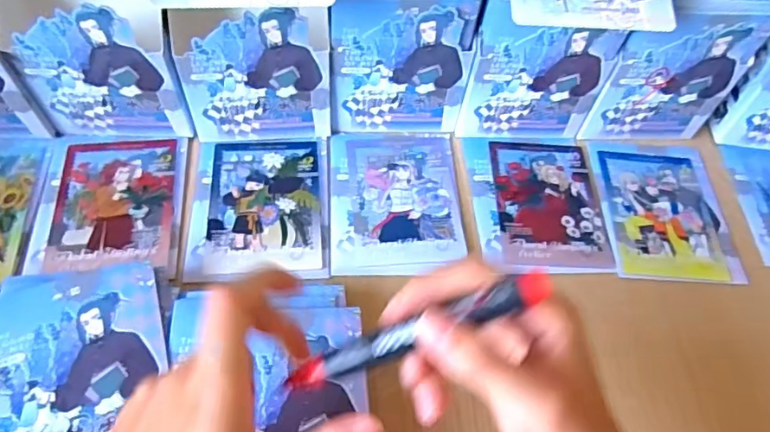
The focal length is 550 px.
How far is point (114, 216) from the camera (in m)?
0.434
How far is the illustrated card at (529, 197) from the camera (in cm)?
47.3
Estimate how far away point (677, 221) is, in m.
0.477
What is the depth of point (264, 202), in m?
0.449
